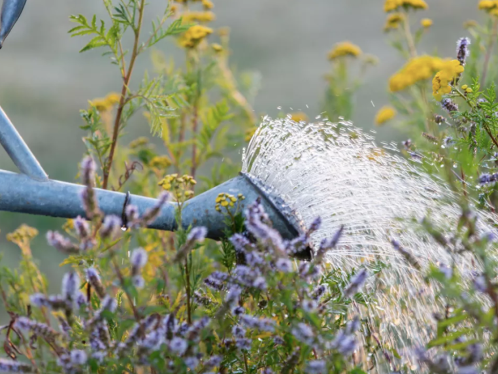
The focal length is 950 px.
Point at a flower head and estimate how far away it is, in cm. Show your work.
Position in the image: (446, 78)
Edges: (434, 96), (457, 60)
Span in the image = √((457 − 434)² + (96 − 60)²) = 43 px
Real span ≈ 4.7 cm
Depth = focal length × real span ÷ span in the image = 950 × 4.7 ÷ 43 = 103.8 cm
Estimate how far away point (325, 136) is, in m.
1.209
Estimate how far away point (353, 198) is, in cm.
111.6
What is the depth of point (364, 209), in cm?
110.5
